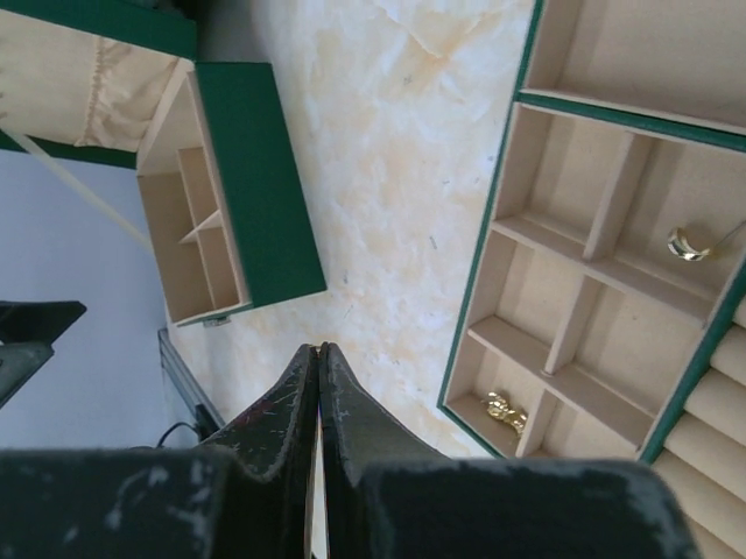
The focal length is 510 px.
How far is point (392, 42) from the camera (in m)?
0.258
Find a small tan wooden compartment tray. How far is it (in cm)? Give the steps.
Location: (592, 308)
Edges: (477, 268), (706, 324)
Apparent span = √((706 − 477)² + (324 − 268)²) = 236 px
Physical span ≈ 8.4 cm
Depth = focal length × physical span ÷ apparent span = 510 × 8.4 ÷ 236 = 18.2 cm
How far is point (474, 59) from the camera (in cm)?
21.7
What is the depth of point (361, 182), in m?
0.304
